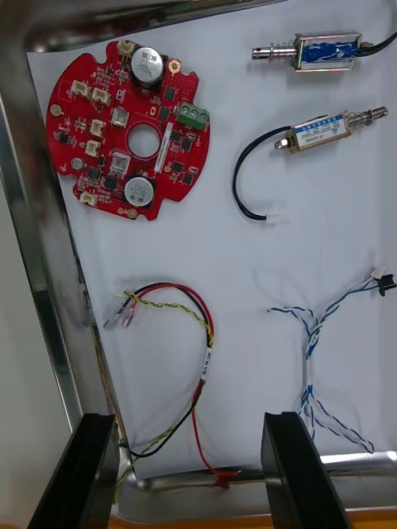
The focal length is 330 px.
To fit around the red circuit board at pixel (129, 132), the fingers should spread 9.2 cm.
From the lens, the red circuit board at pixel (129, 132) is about 18.5 cm away.
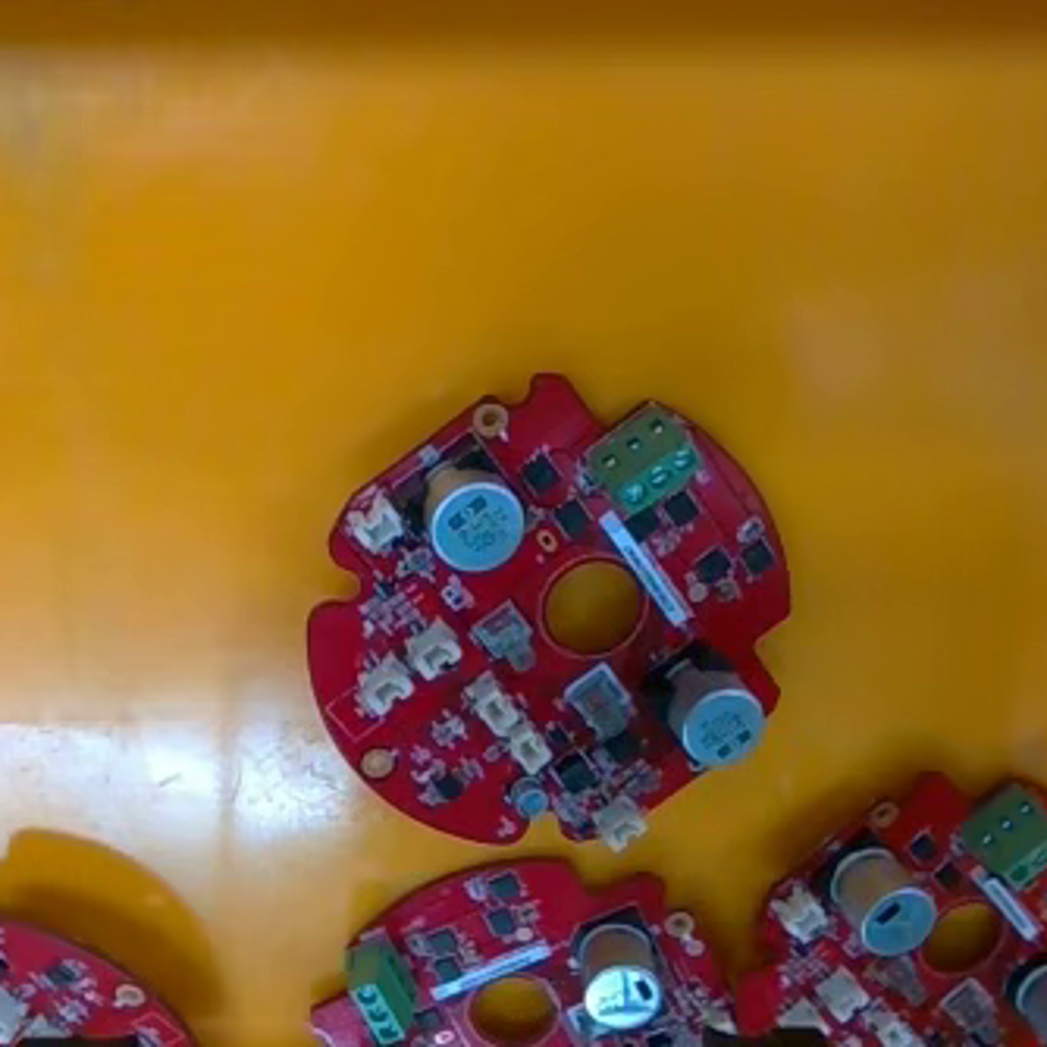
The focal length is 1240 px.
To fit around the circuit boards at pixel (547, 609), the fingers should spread 9.0 cm.
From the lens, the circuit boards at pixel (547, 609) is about 23.0 cm away.
